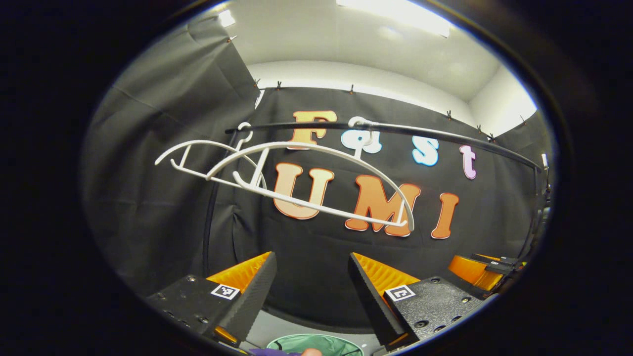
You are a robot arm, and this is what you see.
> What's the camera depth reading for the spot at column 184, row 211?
about 51.3 cm
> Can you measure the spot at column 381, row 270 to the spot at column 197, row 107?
about 84.2 cm
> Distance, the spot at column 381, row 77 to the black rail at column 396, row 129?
about 228.1 cm
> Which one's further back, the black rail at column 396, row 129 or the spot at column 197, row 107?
the spot at column 197, row 107
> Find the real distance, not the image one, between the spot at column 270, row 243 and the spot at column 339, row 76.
about 238.7 cm
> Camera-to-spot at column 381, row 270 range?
about 10.6 cm
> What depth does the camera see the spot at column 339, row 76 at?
about 180.6 cm
